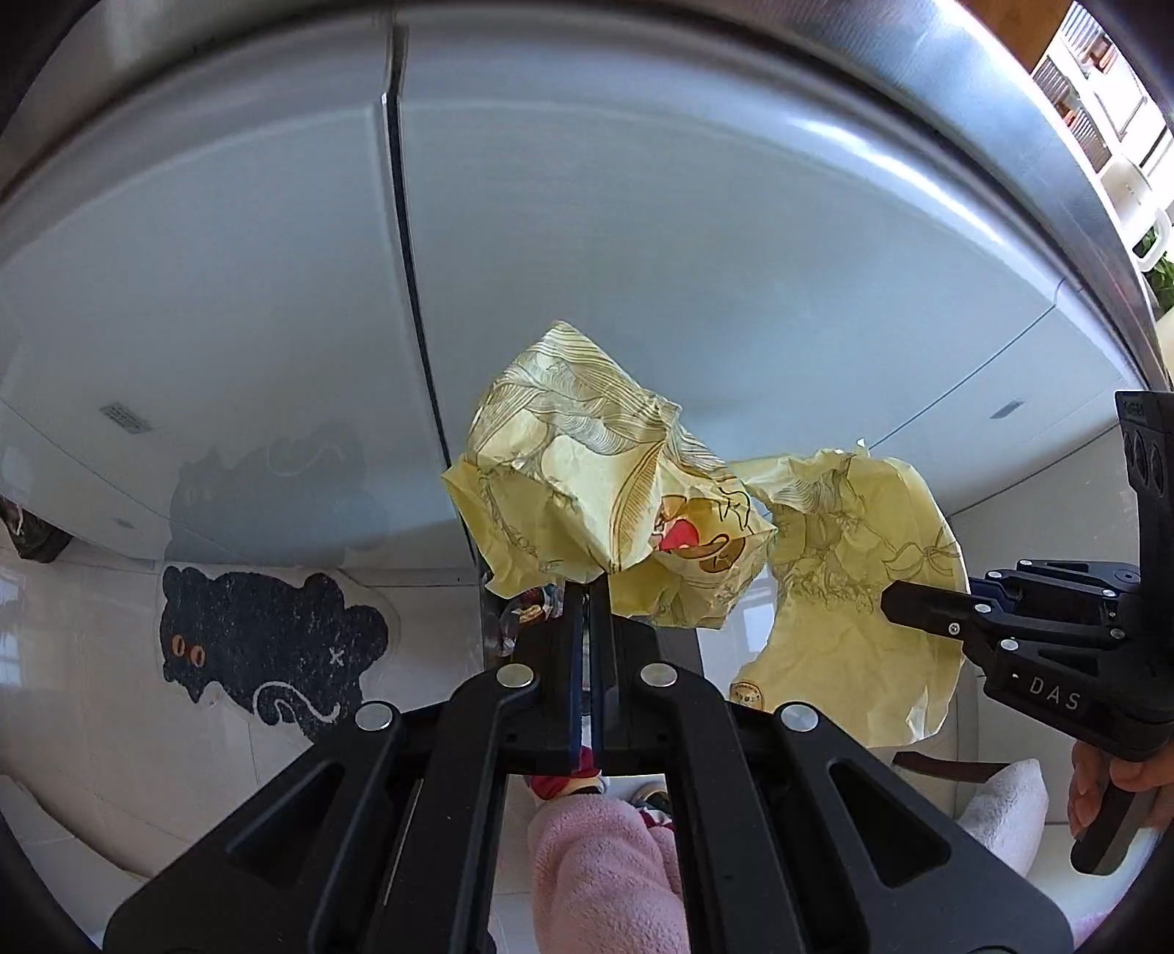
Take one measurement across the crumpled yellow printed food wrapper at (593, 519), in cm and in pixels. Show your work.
Real size ≈ 5.3 cm
Edge pixels: (546, 582), (679, 407)
Size in pixels = √((679 − 546)² + (582 − 407)²) = 220 px
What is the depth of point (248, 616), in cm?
61.8
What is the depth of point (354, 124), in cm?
8.3
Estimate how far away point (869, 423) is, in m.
0.32
